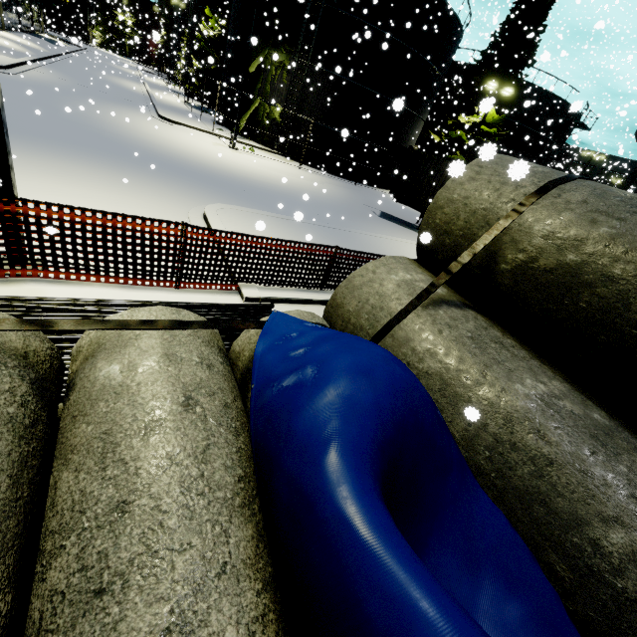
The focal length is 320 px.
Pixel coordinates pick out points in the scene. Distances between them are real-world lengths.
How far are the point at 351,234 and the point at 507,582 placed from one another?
1159cm

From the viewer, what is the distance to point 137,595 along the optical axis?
41.1 inches

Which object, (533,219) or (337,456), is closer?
(337,456)

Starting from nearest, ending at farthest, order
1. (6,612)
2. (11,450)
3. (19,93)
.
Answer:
(6,612), (11,450), (19,93)

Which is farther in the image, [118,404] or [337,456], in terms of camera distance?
[118,404]

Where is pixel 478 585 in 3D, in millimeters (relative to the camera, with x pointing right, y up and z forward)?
(646, -1080, 1287)

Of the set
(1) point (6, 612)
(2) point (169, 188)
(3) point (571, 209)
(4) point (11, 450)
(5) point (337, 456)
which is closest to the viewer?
(5) point (337, 456)

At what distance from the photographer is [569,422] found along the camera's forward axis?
2.78m

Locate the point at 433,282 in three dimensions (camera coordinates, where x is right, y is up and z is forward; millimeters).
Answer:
(1411, 446, 3910)

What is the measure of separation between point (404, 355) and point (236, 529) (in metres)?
2.82

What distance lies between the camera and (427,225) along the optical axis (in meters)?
4.69

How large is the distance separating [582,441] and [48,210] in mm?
6578

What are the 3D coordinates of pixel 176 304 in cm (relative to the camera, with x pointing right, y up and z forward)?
(-229, 23, 514)

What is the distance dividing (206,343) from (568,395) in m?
3.29

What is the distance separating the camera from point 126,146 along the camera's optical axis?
41.9 ft

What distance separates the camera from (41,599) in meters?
1.14

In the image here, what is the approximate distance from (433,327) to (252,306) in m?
3.35

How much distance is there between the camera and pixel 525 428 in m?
2.82

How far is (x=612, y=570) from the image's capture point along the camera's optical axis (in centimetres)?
218

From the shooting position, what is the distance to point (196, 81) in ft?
109

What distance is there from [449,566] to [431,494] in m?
0.27

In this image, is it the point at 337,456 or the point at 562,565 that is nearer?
the point at 337,456

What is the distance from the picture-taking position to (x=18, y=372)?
66.6 inches
